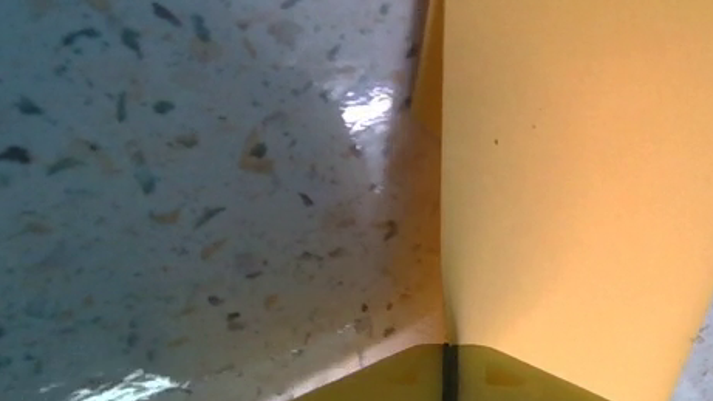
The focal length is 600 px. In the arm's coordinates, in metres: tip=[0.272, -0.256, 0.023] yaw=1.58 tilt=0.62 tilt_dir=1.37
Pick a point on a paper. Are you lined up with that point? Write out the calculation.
Paper: at (642, 64)
Going straight down, the gripper lands at: (408, 327)
Error right in the picture: about 0.045 m
Error up in the picture: about 0.038 m
Picture right, in the arm's axes = (cos(yaw), sin(yaw)) = (cos(1.58), sin(1.58)) = (-0.009, 1.000)
Picture up, in the arm's axes = (-sin(yaw), cos(yaw)) = (-1.000, -0.009)
Move = error right * picture right + error up * picture up = 0.045 * (-0.009, 1.000) + 0.038 * (-1.000, -0.009) = (-0.038, 0.045) m
New position = tip + move = (0.272, -0.256) + (-0.038, 0.045) = (0.234, -0.211) m
Distance to move = sqrt((-0.038)^2 + 0.045^2) = 0.059 m
Lined up (within 0.02 m)? 0.059 >= 0.02, so no
